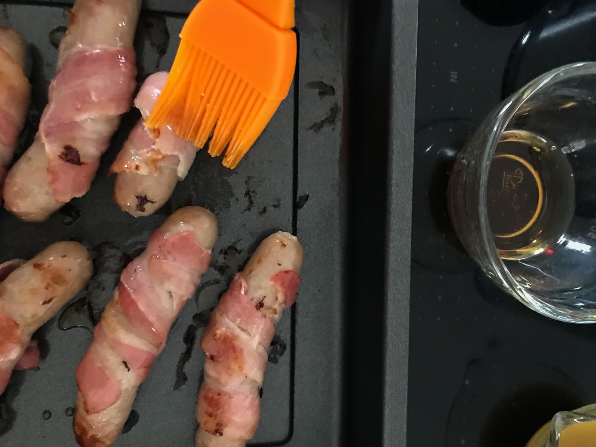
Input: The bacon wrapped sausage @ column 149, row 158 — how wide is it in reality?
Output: 0.029 m
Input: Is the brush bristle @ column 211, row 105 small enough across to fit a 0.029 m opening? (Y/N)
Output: N
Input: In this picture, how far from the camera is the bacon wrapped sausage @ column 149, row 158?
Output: 0.232 m
